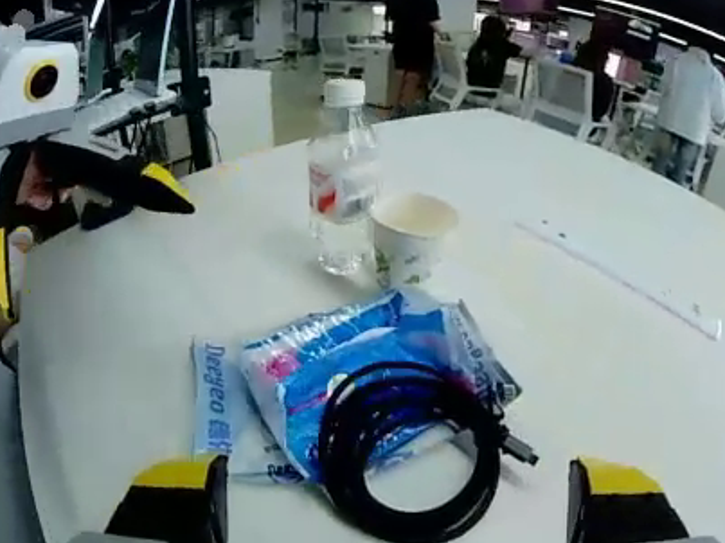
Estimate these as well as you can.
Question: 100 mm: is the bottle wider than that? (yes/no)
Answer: no

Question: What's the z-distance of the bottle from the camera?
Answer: Around 282 mm.

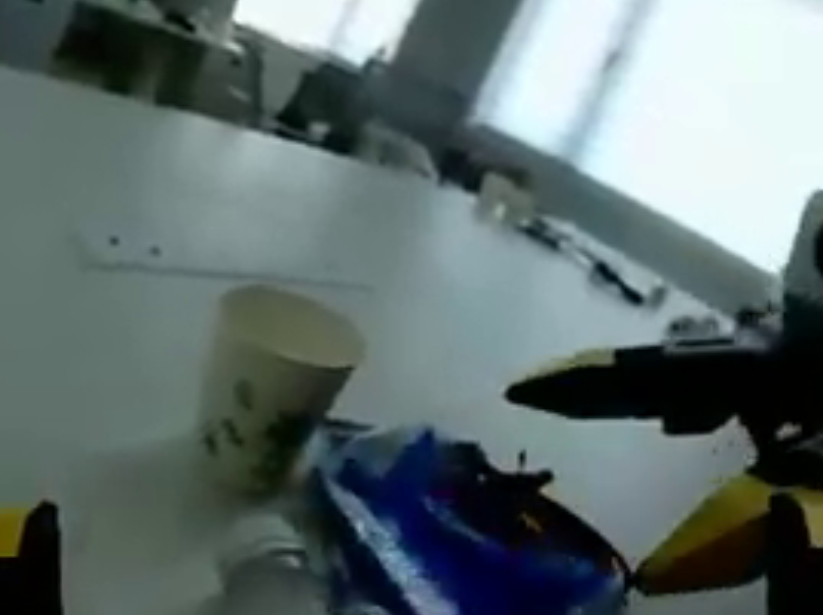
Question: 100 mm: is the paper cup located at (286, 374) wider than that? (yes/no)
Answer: no

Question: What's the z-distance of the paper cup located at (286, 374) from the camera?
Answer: Around 249 mm.

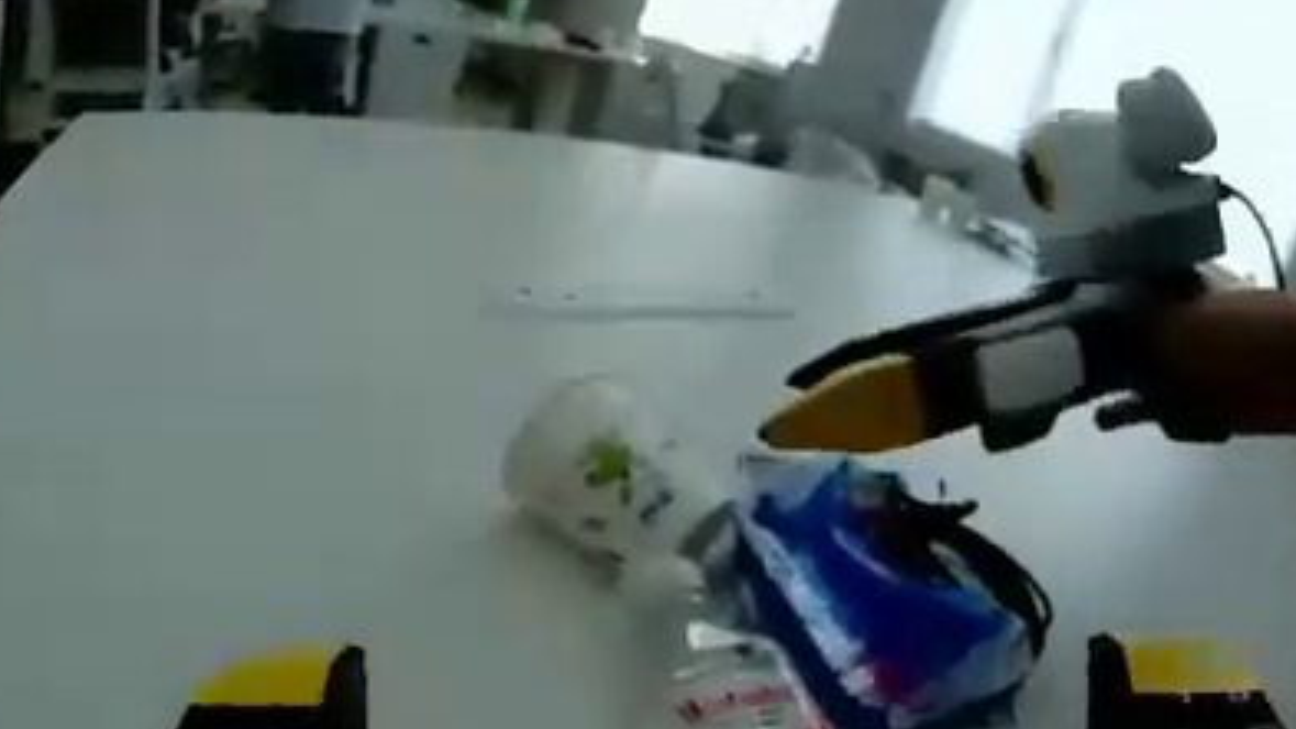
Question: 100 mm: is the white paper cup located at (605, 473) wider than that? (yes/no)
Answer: no

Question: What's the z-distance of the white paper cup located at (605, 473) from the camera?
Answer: Around 273 mm.

